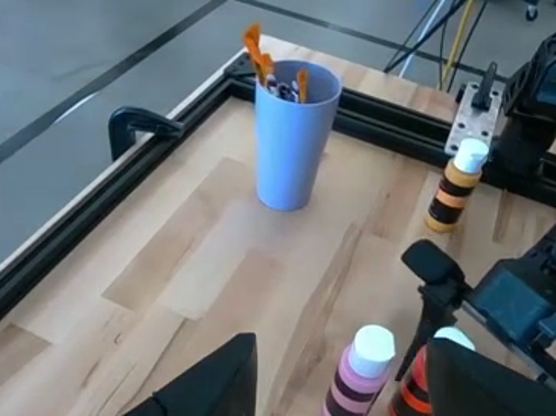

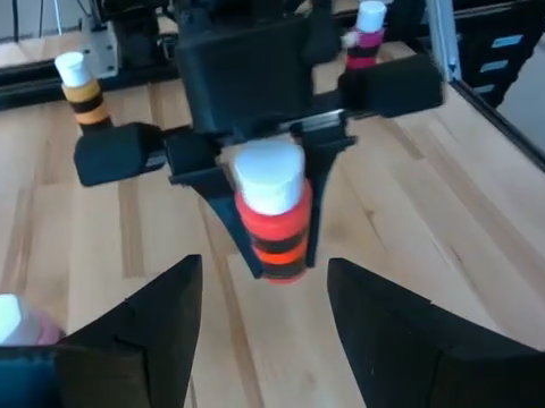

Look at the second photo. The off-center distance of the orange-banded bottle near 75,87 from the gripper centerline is 16.0 cm left.
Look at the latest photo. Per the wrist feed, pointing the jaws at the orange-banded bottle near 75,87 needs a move up.
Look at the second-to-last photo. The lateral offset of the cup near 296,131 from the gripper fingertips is 1.3 cm left.
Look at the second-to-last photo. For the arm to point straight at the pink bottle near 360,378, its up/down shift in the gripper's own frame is 11.6 cm down.
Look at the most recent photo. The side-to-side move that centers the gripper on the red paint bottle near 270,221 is 0.6 cm right.
